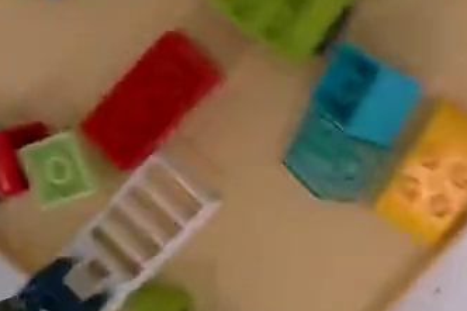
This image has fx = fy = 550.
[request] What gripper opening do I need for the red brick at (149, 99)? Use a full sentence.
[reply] The width of the red brick at (149, 99) is 3.5 cm.
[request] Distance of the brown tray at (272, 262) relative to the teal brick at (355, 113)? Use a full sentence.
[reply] A string stretched from the teal brick at (355, 113) to the brown tray would measure 10.1 cm.
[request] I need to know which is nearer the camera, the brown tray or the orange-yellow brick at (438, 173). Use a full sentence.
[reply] Comparing the brown tray with the orange-yellow brick at (438, 173), the nearer to the camera is the orange-yellow brick.
